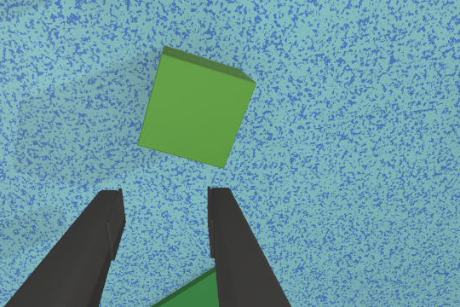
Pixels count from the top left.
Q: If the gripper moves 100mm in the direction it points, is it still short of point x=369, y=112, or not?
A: no
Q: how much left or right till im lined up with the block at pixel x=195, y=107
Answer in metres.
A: 0.011m right to line up with the block at pixel x=195, y=107.
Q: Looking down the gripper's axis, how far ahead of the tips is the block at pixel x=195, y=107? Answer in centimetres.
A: About 0.6cm.
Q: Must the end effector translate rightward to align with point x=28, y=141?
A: no
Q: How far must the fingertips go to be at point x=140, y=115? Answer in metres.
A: Around 0.045m to point x=140, y=115.
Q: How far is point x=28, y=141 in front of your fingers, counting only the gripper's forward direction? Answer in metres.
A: 0.036m more.
